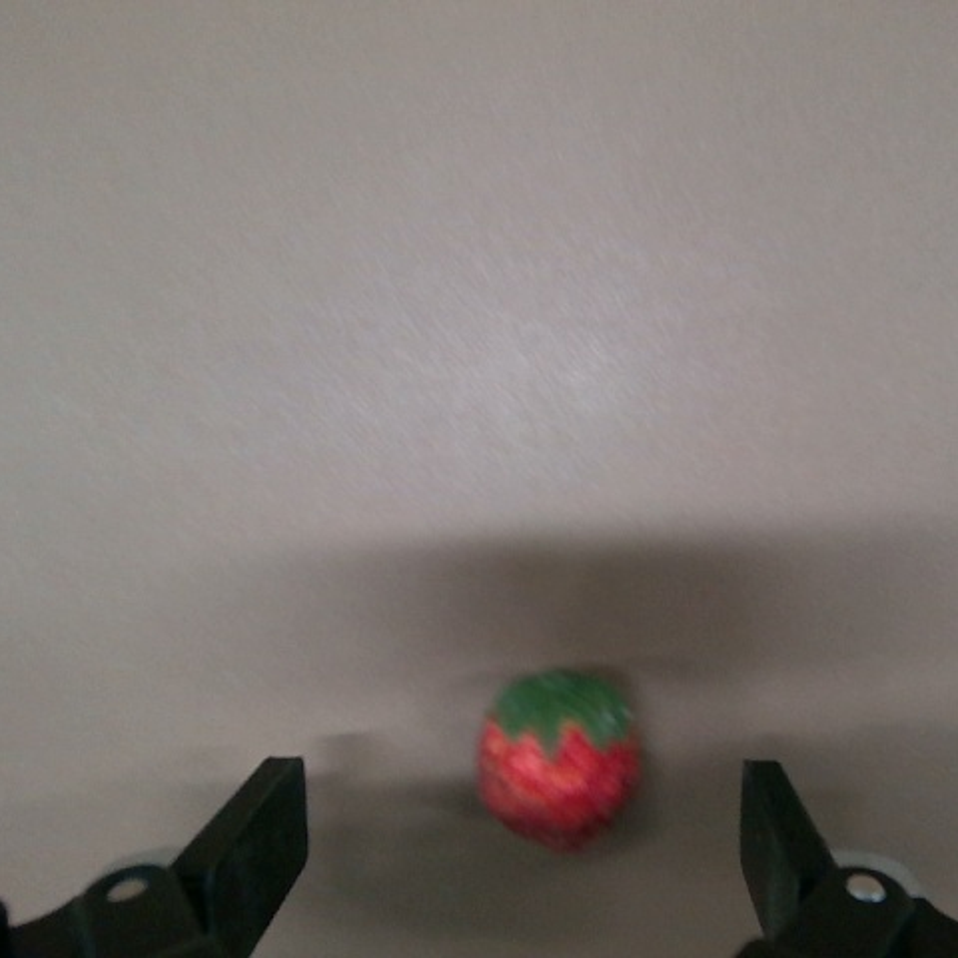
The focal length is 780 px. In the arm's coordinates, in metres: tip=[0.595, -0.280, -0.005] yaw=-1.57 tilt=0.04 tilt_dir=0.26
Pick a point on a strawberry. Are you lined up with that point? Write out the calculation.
Strawberry: pixel (559, 739)
Where the gripper would land: (524, 780)
Offset right in the image: about 0.009 m
Offset up in the image: about 0.015 m
Image right, in the arm's axes = (cos(yaw), sin(yaw)) = (cos(-1.57), sin(-1.57)) = (0.001, -1.000)
Image up, in the arm's axes = (-sin(yaw), cos(yaw)) = (1.000, 0.001)
Move = offset right * image right + offset up * image up = 0.009 * (0.001, -1.000) + 0.015 * (1.000, 0.001) = (0.015, -0.009) m
Goal = tip + move = (0.595, -0.280) + (0.015, -0.009) = (0.610, -0.289) m
Length of the move = sqrt(0.015^2 + (-0.009)^2) = 0.017 m
Lined up (within 0.02 m)? 0.017 < 0.02, so yes
